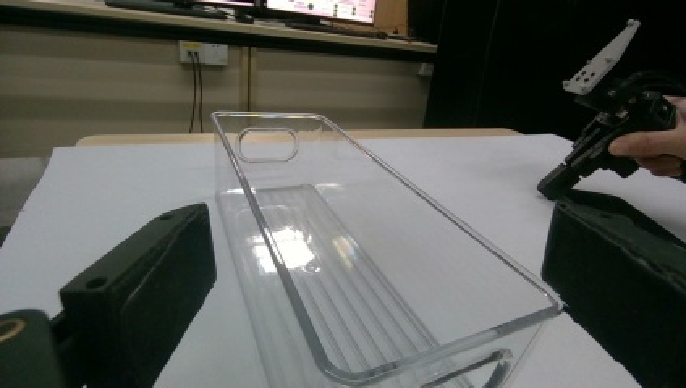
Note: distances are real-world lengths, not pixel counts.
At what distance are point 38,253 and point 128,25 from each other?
90.1 centimetres

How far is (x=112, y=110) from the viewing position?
1280 millimetres

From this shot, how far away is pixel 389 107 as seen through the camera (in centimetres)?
188.6

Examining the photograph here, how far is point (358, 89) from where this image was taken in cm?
175.1

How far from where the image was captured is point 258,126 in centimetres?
30.5

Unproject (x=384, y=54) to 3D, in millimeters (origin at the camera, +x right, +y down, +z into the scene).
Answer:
(159, -516, 1295)

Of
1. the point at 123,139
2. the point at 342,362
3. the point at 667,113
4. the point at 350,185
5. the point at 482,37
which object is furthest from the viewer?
the point at 482,37

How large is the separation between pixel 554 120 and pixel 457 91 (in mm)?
404

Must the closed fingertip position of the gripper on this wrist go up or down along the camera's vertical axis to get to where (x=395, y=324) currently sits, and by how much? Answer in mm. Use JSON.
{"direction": "down", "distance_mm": 70}

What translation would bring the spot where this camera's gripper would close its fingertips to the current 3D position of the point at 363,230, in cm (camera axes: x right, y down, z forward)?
(0.6, 2.2, 16.0)

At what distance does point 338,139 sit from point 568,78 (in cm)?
144.2

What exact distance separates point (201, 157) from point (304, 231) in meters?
0.181

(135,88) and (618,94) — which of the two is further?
(135,88)

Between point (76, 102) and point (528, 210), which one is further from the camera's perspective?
point (76, 102)

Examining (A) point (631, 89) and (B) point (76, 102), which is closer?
(A) point (631, 89)

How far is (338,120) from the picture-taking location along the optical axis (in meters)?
1.781

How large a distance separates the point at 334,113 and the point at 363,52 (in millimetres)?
522

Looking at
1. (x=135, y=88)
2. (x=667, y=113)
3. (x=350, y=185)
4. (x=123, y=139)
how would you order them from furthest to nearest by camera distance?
1. (x=135, y=88)
2. (x=123, y=139)
3. (x=667, y=113)
4. (x=350, y=185)

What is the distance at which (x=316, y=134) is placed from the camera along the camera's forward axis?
0.320 metres

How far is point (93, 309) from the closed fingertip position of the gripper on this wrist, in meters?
0.077

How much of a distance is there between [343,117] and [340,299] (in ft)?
5.343

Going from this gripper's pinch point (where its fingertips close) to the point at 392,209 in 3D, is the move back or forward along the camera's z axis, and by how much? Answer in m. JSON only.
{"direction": "forward", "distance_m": 0.116}

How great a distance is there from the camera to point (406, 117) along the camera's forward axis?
77.76 inches

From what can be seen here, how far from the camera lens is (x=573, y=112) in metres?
1.344

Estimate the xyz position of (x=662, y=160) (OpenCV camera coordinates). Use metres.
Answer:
(0.324, -0.033, 0.351)

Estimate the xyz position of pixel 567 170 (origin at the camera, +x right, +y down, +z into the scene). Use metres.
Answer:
(0.258, -0.026, 0.397)

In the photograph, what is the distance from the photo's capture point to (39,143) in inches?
48.04
